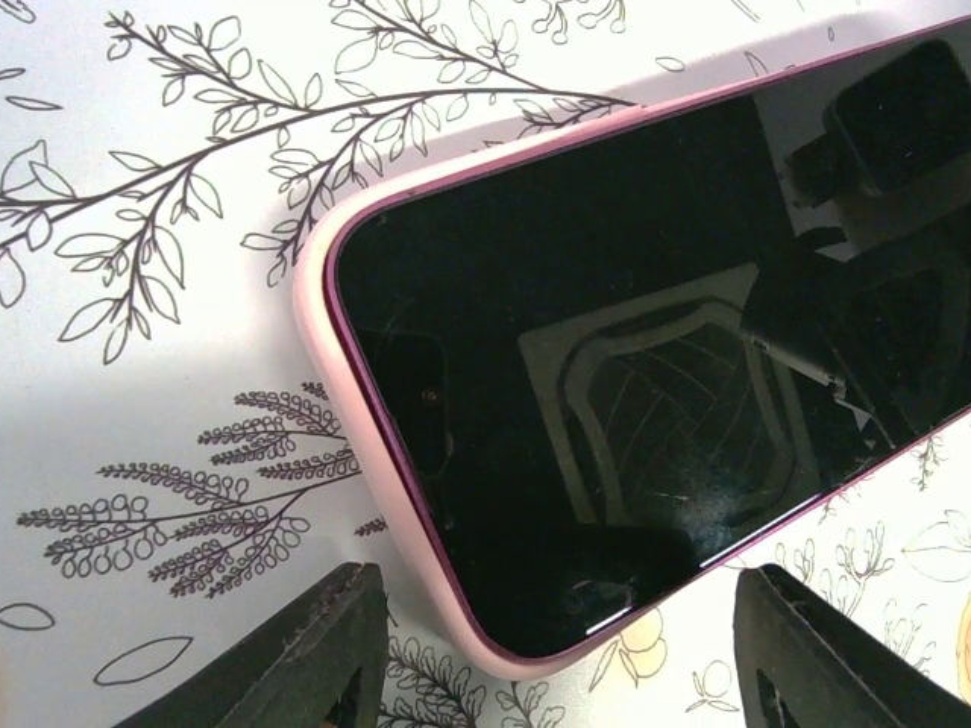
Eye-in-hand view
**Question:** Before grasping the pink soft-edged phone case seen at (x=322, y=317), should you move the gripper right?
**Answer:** no

